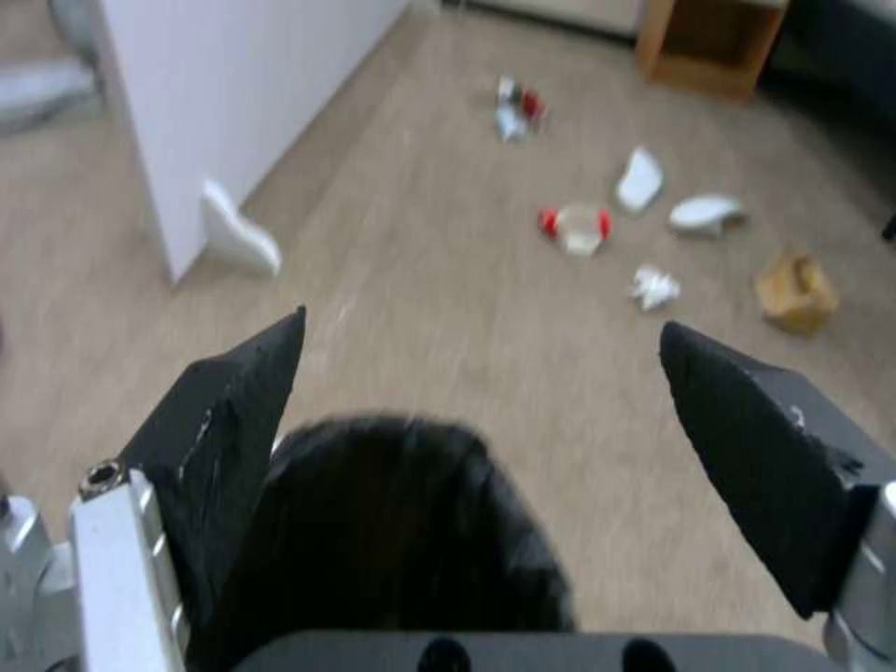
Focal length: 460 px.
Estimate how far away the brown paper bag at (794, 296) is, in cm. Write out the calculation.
Physical size ~ 15.9 cm
Opposite edges: (770, 321), (821, 269)
Size in pixels = sqrt((821 - 770)**2 + (321 - 269)**2) = 73 px
Depth = focal length * physical size / size in pixels = 460 * 15.9 / 73 = 100.2 cm
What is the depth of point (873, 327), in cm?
99.6
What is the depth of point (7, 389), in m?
0.642
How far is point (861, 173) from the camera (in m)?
1.480
